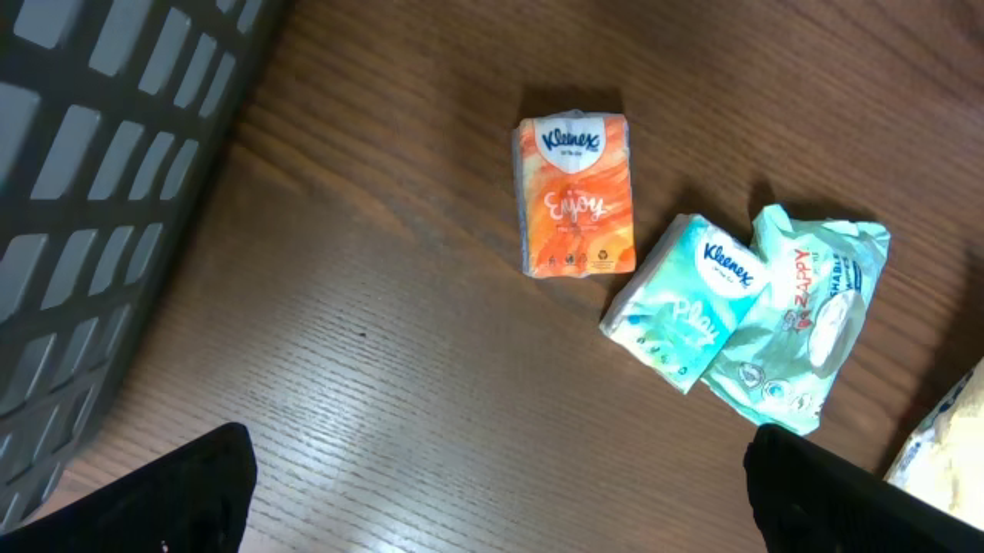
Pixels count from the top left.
> Need the left-right offset of the mint wipes pouch at (771, 375) wrt the fingertips. In inches, please. Use signs: + is right.
+5.4
> How far up or down in the gripper frame must the TCP shift to be aligned with the orange Kleenex pack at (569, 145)? In inches, please. Use signs: + is down.
-1.0
> If I wanted my jaws lined up with the orange Kleenex pack, how far would I slide sideways? In inches, please. Use signs: + is right.
+1.4
> Let me know the depth of the mint wipes pouch at (771, 375). In inches, please.
9.7
